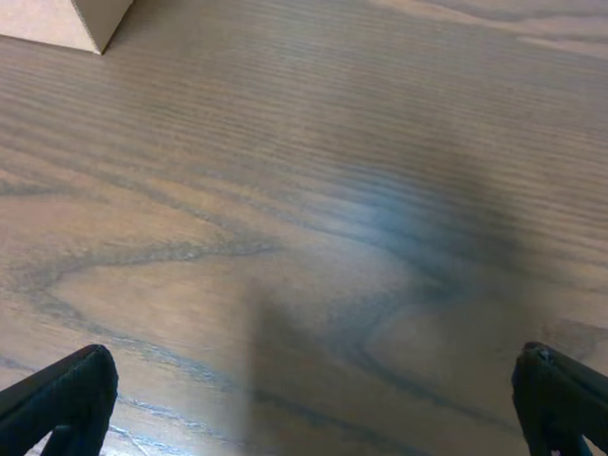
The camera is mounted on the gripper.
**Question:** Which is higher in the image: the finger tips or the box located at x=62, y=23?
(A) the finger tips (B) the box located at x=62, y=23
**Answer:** B

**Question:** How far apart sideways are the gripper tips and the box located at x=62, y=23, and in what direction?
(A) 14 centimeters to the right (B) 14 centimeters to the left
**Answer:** B

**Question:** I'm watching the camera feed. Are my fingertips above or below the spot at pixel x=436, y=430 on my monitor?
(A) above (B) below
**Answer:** A

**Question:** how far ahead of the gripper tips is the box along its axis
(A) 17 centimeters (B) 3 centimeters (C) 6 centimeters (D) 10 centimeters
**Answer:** A

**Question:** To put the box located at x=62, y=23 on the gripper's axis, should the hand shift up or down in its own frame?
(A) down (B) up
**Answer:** B

